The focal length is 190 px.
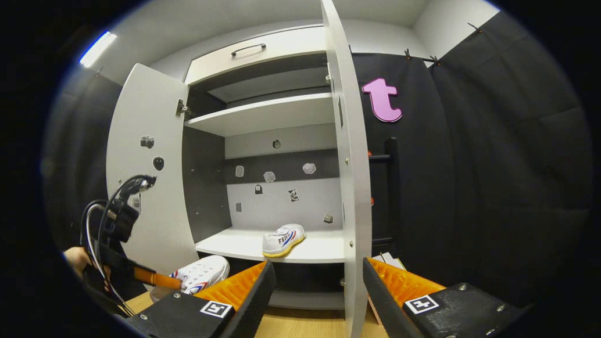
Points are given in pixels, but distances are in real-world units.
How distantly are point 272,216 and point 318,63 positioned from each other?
2.236ft

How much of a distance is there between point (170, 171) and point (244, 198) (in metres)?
0.37

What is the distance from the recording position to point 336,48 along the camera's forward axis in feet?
0.54

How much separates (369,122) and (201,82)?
0.79 metres

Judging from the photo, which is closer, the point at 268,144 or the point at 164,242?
the point at 164,242

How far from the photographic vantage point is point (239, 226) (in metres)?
0.77

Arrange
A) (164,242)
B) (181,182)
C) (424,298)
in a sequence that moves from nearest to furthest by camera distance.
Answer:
(424,298) < (164,242) < (181,182)

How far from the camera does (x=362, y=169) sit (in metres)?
0.15

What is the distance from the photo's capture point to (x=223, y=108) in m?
0.78

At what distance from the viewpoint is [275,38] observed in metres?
0.47

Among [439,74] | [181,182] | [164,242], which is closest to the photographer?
[164,242]

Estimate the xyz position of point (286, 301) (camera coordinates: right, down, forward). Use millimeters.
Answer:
(-55, 476, 448)

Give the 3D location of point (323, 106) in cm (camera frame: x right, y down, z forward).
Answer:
(6.7, -21.7, 53.3)

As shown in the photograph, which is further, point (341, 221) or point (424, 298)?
point (341, 221)

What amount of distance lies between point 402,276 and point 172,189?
603 millimetres

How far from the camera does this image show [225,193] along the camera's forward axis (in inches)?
30.58

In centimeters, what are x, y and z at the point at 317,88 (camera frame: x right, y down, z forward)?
(6.7, -39.1, 72.1)

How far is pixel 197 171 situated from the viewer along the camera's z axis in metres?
0.61

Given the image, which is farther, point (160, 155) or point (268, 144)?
point (268, 144)

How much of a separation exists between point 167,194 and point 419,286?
0.60 metres

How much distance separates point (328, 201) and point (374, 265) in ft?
1.94

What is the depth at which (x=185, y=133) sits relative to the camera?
0.55m

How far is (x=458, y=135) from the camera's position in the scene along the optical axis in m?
0.74
